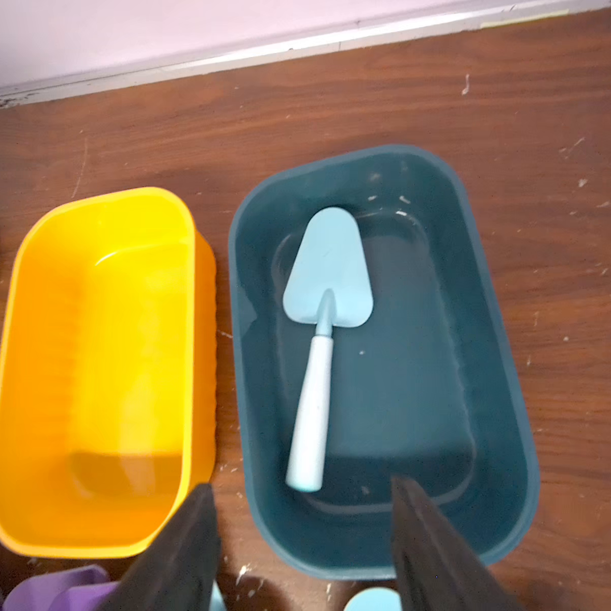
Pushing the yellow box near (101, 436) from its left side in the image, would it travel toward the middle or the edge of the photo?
the middle

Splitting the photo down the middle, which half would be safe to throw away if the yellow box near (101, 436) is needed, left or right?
right

